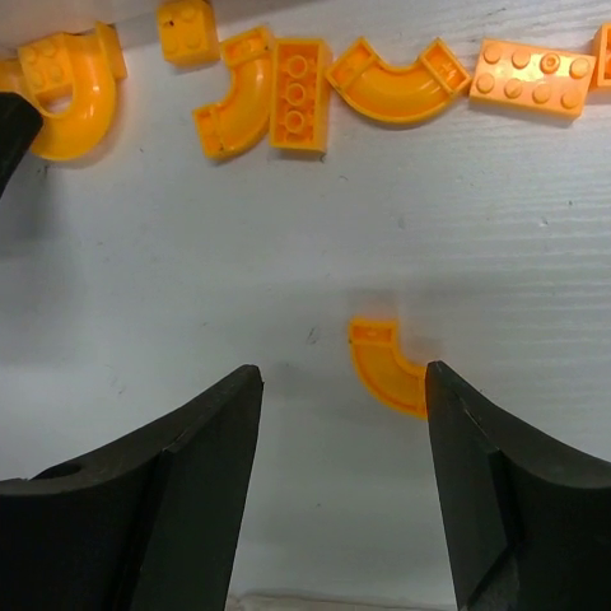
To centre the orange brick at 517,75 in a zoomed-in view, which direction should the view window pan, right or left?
Right.
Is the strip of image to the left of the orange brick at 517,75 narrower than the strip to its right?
No.
